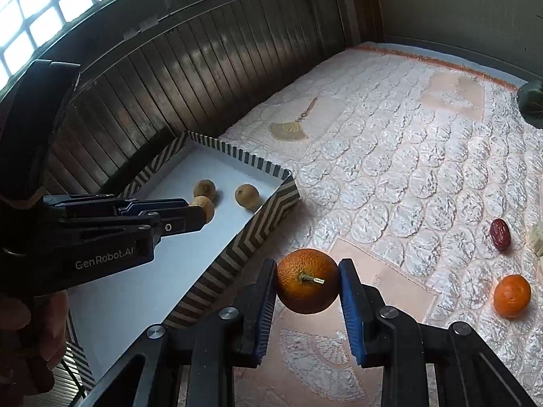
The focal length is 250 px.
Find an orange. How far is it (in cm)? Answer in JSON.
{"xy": [301, 270], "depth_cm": 10.7}
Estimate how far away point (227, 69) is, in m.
0.373
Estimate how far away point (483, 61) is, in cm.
41.4
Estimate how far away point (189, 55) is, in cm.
30.9
